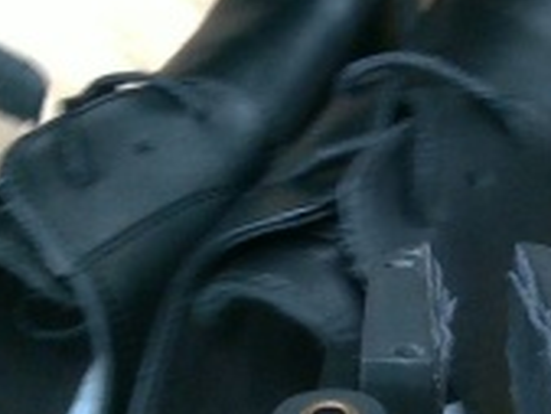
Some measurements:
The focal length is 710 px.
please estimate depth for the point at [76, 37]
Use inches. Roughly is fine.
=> 16 inches
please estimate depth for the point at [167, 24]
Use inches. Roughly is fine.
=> 14 inches
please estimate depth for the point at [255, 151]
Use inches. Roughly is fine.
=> 8 inches
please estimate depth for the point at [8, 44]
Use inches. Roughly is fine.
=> 17 inches
